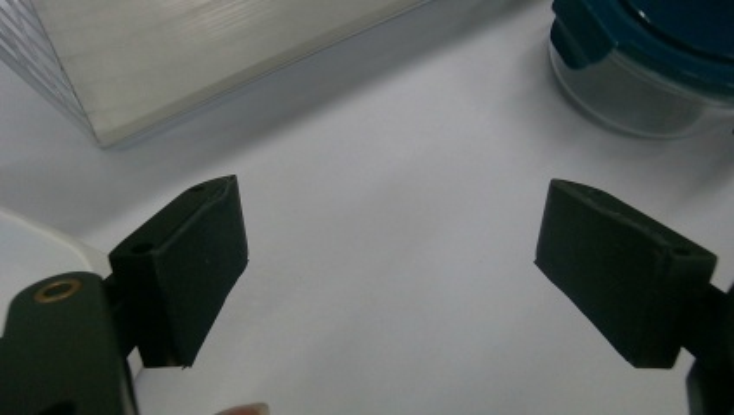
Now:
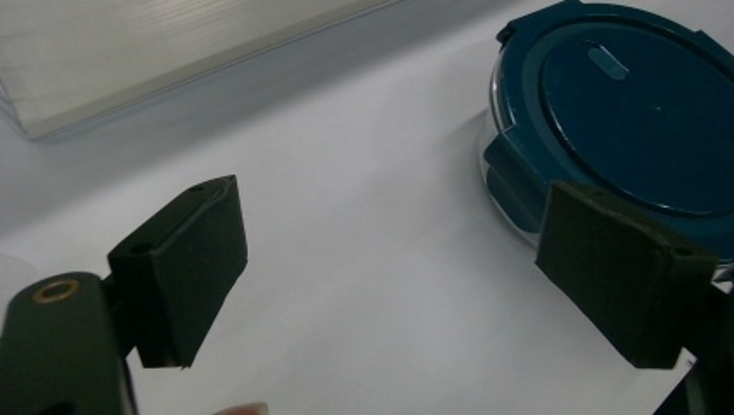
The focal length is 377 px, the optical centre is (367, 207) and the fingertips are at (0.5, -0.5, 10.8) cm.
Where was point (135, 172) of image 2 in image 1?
[194, 173]
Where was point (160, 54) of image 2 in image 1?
[211, 64]
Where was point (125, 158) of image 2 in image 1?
[185, 160]
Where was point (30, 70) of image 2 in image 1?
[99, 84]
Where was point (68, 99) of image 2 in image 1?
[133, 109]
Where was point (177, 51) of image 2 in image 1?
[226, 60]
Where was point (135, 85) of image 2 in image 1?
[191, 94]
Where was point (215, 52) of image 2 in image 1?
[262, 59]
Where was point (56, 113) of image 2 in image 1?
[123, 122]
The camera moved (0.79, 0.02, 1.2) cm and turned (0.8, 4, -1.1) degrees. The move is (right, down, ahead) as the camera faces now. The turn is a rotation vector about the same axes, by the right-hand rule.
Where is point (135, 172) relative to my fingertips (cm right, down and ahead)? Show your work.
Same point in image 1: (194, 173)
Lens distortion: small
Corrected for the turn = (194, 173) rotated by (-0.8, -4, 1.1) degrees = (162, 174)
Disparity in x = 162 − 135 = 27 px
Pixels from centre = 162 − 367 = -205 px
Depth = (focal length × move right − pixels from centre × move ahead) / disparity = (377 × 0.79 − (-205) × 1.2) / 27 = (297.83 − (-246)) / 27 = 543.83 / 27 = 20.1 cm
Right of the camera = (x − centre x) × depth / focal length = (135 − 367) × 20.1 / 377 = -12.4 cm
Down from the camera = (y − centre y) × depth / focal length = (172 − 207) × 20.1 / 377 = -1.9 cm
Offset = (right, down, depth) − fingertips = (-12.4, -1.9, 20.1) − (0.5, -0.5, 10.8) = (-12.9, -1.4, 9.3) cm
If I closed now, would that point be between the fingertips? no
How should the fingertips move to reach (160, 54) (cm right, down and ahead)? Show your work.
Same point in image 1: (211, 64)
Lens distortion: small
Corrected for the turn = (211, 64) rotated by (-0.8, -4, 1.1) degrees = (183, 62)
Disparity in x = 183 − 160 = 23 px
Pixels from centre = 183 − 367 = -184 px
Depth = (focal length × move right − pixels from centre × move ahead) / disparity = (377 × 0.79 − (-184) × 1.2) / 23 = (297.83 − (-220.8)) / 23 = 518.63 / 23 = 22.5 cm
Right of the camera ≈ -12.4 cm
Down from the camera ≈ -9.3 cm
Offset = (right, down, depth) − fingertips = (-12.4, -9.3, 22.5) − (0.5, -0.5, 10.8) = (-12.9, -8.8, 11.7) cm
If I closed now, would that point be between the fingertips? no
